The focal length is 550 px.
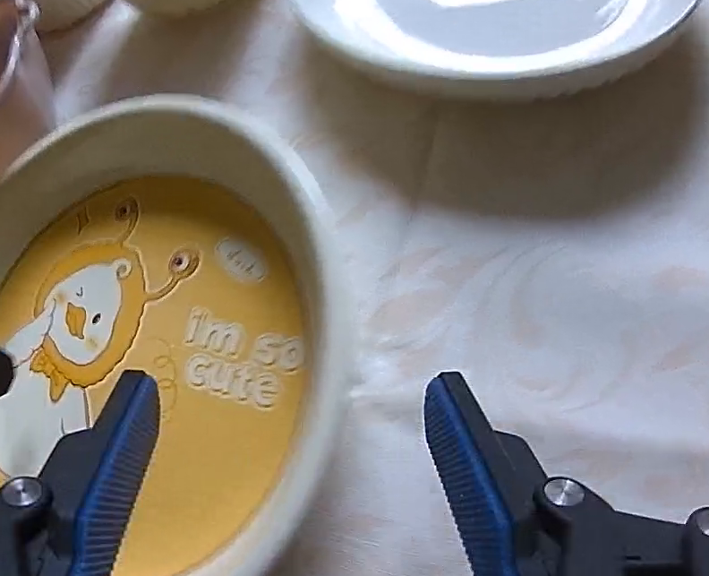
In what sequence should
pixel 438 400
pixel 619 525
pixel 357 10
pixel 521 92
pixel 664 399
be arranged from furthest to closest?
pixel 357 10
pixel 521 92
pixel 664 399
pixel 438 400
pixel 619 525

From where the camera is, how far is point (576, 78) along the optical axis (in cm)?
15.0

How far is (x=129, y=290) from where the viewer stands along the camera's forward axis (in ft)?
0.628

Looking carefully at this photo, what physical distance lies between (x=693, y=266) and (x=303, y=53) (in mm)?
175

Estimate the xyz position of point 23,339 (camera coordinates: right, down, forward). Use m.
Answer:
(-0.137, 0.024, 0.199)

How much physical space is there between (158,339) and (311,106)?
4.21 inches

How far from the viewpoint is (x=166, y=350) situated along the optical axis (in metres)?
0.178

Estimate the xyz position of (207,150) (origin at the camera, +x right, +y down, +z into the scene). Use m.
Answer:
(-0.052, -0.048, 0.185)

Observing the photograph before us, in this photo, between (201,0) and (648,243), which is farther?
(201,0)

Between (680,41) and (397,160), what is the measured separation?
12.7cm

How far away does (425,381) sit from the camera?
0.158 meters

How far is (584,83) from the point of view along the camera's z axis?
0.153 meters

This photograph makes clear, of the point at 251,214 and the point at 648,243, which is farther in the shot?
the point at 251,214

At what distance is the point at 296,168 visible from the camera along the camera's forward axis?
6.14 inches

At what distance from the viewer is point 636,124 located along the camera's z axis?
6.63 inches

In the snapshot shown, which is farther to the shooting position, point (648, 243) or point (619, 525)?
point (648, 243)

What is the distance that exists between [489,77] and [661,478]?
128 millimetres

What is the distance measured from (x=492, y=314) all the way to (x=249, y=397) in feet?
0.254

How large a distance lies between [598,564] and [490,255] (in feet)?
0.370

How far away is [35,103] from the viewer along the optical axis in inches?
8.21

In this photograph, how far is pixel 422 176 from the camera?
0.600 ft

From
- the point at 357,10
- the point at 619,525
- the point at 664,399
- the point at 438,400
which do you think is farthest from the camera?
the point at 357,10

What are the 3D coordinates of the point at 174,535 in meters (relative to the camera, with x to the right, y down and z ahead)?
(-0.054, 0.079, 0.153)
